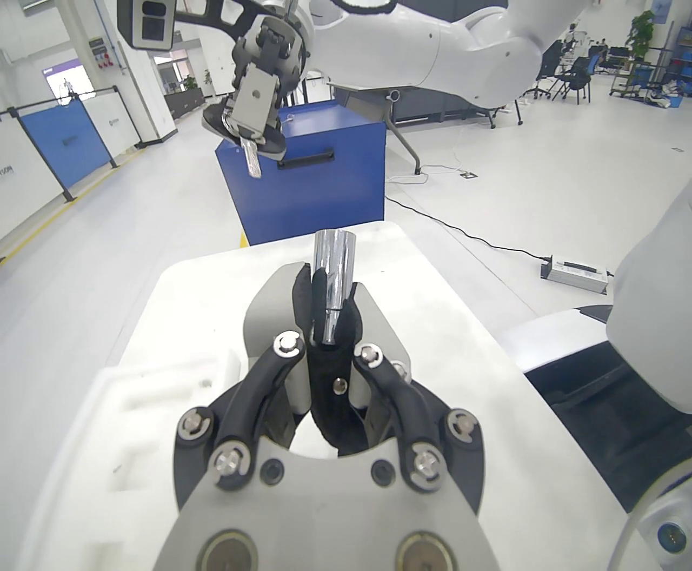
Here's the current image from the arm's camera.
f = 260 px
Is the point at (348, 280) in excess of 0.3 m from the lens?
No

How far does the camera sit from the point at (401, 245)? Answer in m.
It's about 0.586 m away.

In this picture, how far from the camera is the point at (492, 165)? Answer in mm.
Depth: 2451 mm.

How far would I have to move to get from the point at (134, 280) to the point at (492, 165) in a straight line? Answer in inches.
Roughly 125.7 in in a straight line.

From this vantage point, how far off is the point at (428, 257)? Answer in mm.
About 1564 mm.

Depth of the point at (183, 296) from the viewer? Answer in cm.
The depth is 54.5 cm.

